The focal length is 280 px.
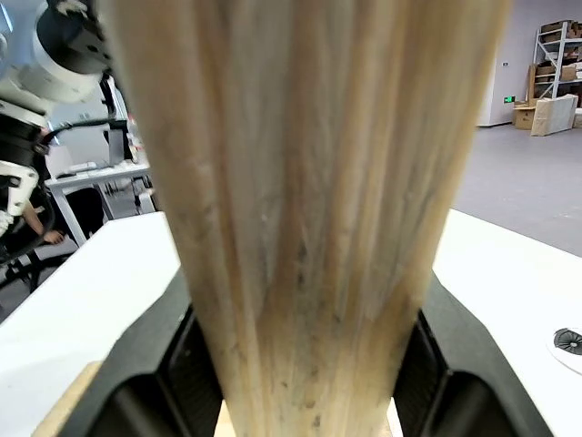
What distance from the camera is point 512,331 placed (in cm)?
23.2

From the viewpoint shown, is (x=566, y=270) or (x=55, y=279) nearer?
(x=566, y=270)

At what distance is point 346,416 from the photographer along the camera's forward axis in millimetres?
68

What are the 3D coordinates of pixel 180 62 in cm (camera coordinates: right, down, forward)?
(-1.7, -2.3, 3.8)

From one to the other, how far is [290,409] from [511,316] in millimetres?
264

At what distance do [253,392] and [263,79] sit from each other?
65 millimetres

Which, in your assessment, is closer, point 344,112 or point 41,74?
point 344,112

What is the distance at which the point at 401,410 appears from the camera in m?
0.06

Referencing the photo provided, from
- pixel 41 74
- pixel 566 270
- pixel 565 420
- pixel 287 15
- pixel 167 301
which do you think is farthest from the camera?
pixel 566 270

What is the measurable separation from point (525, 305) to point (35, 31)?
46.7 cm

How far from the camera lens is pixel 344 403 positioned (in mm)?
66

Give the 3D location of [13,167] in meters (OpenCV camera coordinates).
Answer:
(-0.261, -0.058, 0.246)

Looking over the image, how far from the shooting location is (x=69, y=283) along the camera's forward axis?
17.28 inches

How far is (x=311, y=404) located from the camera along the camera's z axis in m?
0.07

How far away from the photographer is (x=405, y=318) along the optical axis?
5.8cm

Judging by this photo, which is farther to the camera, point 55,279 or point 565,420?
point 55,279

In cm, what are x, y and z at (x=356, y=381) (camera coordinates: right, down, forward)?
(1.3, 3.4, 6.3)

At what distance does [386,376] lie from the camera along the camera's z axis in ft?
0.21

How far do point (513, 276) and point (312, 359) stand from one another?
0.32 metres

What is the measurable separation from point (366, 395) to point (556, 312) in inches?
10.78

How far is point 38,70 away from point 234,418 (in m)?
0.29

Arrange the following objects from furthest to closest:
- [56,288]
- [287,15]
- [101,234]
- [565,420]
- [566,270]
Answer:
[101,234] > [56,288] > [566,270] > [565,420] > [287,15]

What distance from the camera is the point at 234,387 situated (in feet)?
0.21
